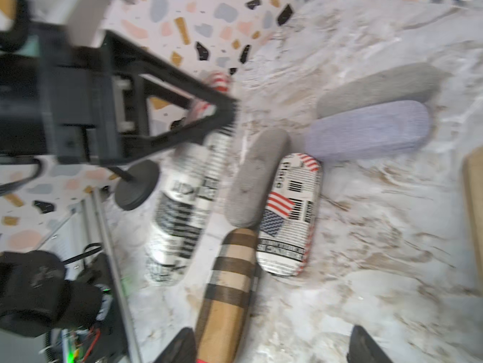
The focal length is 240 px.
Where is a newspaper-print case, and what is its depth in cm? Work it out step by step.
Position in the image: (287, 224)
Edge pixels: (278, 275), (299, 153)
Size in pixels = √((299 − 278)² + (275 − 153)²) = 124 px
Physical size ≈ 15.8 cm
Distance from the camera = focal length × physical size ÷ size in pixels = 240 × 15.8 ÷ 124 = 30.6 cm
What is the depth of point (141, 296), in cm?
38.6
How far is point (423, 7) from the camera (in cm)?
42.4
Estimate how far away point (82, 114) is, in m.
0.12
